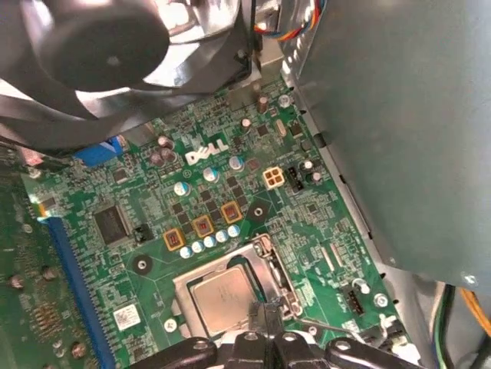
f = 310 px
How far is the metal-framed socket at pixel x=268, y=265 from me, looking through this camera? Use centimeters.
17.3 cm
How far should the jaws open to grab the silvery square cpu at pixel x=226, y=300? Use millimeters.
33 mm
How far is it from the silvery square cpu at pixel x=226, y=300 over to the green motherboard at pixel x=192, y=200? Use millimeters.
61 mm
